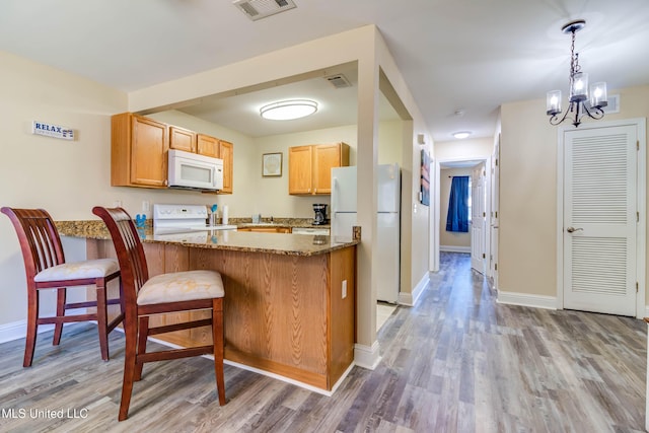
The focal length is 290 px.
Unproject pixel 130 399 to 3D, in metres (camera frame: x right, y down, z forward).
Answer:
(-1.05, 0.98, 1.56)

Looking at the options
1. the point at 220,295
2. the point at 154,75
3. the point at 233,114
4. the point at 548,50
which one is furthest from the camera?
the point at 233,114

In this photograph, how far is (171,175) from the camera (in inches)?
136

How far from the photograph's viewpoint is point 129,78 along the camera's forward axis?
117 inches

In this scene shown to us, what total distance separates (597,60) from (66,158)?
4.99 m

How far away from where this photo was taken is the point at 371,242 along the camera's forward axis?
210 cm

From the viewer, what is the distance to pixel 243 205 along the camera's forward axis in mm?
5230

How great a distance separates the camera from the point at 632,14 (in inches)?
75.6

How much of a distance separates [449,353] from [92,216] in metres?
3.68

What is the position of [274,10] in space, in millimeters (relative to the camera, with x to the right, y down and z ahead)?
(-332, -1363, 1917)

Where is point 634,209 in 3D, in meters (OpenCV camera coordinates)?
(3.33, -0.08, 3.12)

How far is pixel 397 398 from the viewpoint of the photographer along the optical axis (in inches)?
67.9

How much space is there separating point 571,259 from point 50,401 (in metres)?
4.77

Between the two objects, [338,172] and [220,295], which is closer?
[220,295]

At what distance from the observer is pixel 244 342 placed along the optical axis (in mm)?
2051

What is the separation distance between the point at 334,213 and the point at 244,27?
7.24ft

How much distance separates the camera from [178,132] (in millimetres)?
3635

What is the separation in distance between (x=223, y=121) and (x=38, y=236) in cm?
279

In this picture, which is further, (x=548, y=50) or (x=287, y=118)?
(x=287, y=118)

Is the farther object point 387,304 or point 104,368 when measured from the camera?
point 387,304

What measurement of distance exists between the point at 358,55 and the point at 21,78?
2951 millimetres

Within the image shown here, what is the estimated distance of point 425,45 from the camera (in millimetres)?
2316

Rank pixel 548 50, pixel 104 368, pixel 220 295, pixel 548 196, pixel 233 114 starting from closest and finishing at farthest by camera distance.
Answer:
1. pixel 220 295
2. pixel 104 368
3. pixel 548 50
4. pixel 548 196
5. pixel 233 114
